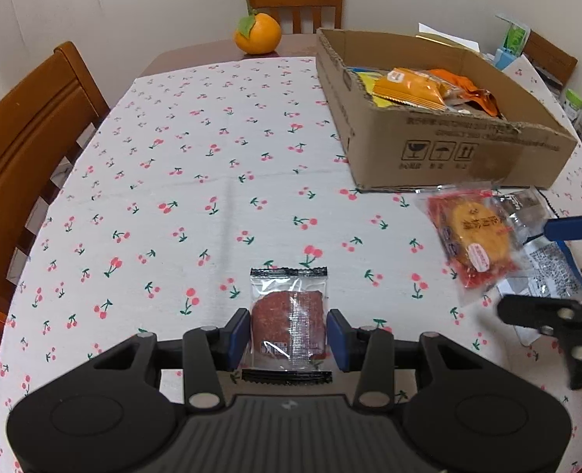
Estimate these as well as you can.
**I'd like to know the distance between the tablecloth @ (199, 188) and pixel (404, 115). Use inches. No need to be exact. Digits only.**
7

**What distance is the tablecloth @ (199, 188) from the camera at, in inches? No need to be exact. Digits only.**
9

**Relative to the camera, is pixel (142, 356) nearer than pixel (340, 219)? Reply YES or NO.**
YES

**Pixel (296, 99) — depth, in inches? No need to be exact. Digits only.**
12

